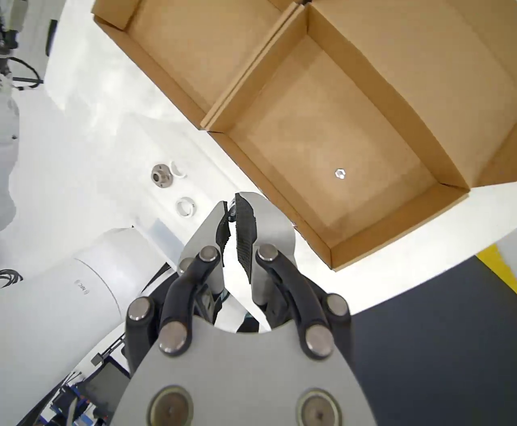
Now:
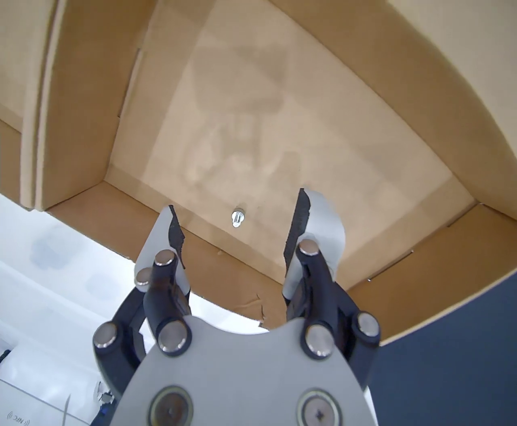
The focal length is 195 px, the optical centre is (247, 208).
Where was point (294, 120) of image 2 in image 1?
[337, 117]
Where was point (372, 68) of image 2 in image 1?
[376, 96]
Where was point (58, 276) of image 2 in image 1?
[157, 196]
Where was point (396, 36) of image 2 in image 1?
[381, 82]
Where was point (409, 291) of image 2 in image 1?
[390, 227]
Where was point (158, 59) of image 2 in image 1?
[280, 79]
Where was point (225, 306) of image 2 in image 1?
[278, 207]
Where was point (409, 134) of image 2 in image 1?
[396, 133]
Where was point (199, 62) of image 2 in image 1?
[298, 84]
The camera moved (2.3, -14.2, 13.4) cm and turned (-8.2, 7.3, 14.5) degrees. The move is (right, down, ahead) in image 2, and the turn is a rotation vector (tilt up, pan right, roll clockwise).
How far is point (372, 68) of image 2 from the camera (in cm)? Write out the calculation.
In image 1: (376, 96)
Lens distortion: too large to triangulate
Depth by eye ≈ 11.0 cm
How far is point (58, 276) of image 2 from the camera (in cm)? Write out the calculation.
In image 1: (157, 196)
Lens distortion: small
Corrected for the turn = (157, 196) rotated by (8.2, -7.3, -14.5) degrees = (120, 194)
Shift in y = 194 − 276 = -82 px
Pixels from centre = 194 − 208 = -14 px
Depth = (focal length × move down − pixels from centre × move ahead) ÷ shift = (195 × (-14.2) − (-14) × 13.4) ÷ (-82) = (-2769 − (-187.6)) ÷ (-82) = -2581.4 ÷ (-82) = 31.5 cm
